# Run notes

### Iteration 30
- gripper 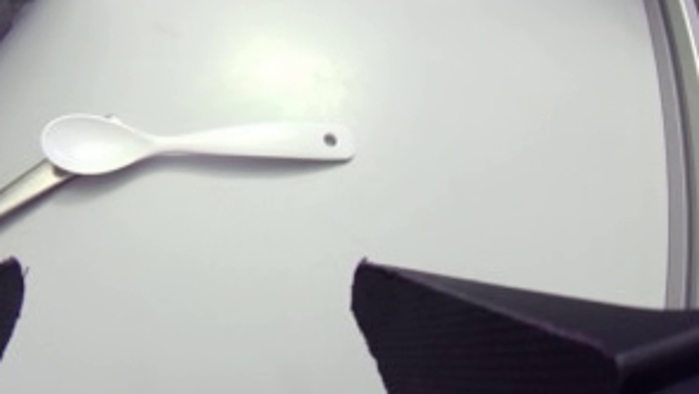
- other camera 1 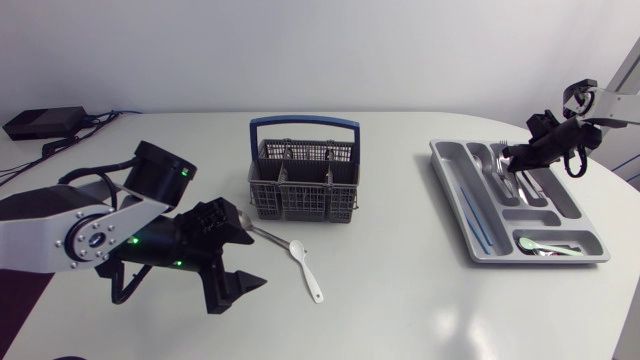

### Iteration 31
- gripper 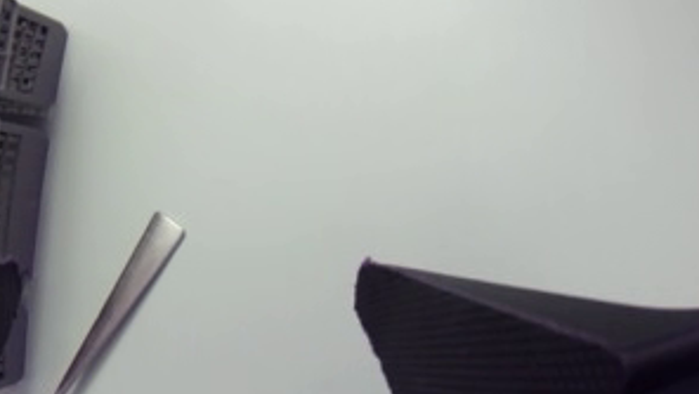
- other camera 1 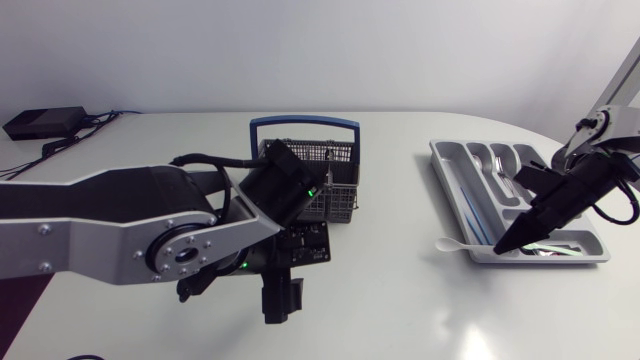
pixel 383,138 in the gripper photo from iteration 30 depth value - 24.0 cm
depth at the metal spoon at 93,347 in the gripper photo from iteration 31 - 23.7 cm
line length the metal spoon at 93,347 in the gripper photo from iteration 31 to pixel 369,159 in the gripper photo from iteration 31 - 16.2 cm
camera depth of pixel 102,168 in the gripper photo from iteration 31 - 24.1 cm
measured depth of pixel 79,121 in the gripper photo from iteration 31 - 24.5 cm
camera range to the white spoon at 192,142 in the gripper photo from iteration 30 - 21.2 cm
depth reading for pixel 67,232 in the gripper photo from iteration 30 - 19.3 cm
